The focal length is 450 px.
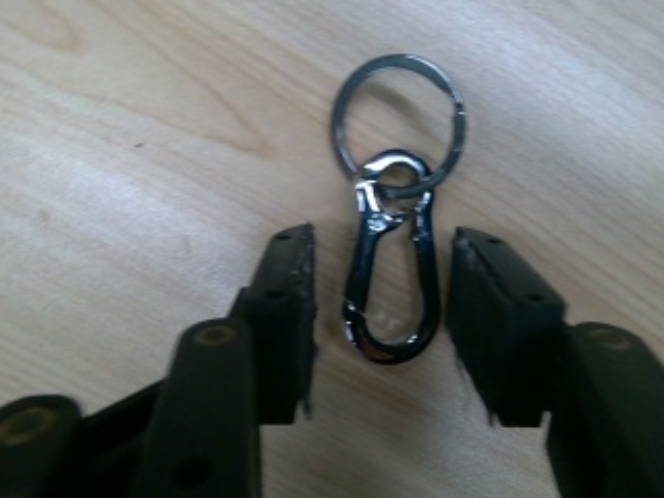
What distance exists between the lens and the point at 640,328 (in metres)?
0.109

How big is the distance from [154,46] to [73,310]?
0.066 m

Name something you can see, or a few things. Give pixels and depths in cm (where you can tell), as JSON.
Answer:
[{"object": "silver carabiner clip", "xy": [389, 281], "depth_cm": 10.9}, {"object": "round key ring", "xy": [399, 119]}]

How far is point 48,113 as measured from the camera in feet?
0.346

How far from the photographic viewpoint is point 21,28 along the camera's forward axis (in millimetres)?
103

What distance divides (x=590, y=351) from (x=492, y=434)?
59mm

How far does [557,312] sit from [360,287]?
0.048 meters

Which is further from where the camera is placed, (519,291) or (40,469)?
(519,291)

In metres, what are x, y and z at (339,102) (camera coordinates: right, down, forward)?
(0.002, -0.033, 0.102)

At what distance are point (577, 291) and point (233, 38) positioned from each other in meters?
0.101

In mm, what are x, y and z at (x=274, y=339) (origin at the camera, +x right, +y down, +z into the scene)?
(-9, 14, 71)

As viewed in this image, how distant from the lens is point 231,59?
0.102 meters

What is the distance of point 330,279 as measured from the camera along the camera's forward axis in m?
0.109

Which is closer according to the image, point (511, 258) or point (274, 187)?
point (511, 258)

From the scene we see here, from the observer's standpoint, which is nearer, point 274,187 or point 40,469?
point 40,469

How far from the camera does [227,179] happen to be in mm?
106

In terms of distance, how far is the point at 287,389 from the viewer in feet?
0.240

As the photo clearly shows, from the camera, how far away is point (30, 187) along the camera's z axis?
0.355 feet
